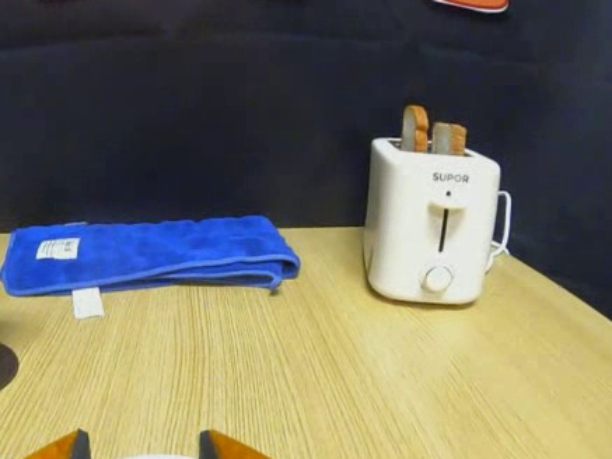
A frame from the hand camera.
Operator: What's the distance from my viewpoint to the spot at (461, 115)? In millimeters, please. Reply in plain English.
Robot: It's roughly 618 mm from the lens.
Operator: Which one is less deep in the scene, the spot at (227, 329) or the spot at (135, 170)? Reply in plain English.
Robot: The spot at (227, 329) is closest.
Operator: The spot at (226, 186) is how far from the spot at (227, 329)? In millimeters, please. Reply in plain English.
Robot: Looks like 285 mm.
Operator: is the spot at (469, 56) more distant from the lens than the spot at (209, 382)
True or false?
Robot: true
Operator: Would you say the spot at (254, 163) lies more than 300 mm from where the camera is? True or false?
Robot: true
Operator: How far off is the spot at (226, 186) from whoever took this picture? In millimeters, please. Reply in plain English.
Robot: I'd estimate 609 mm.
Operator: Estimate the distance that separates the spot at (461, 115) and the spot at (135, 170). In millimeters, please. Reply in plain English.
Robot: It comes to 463 mm.
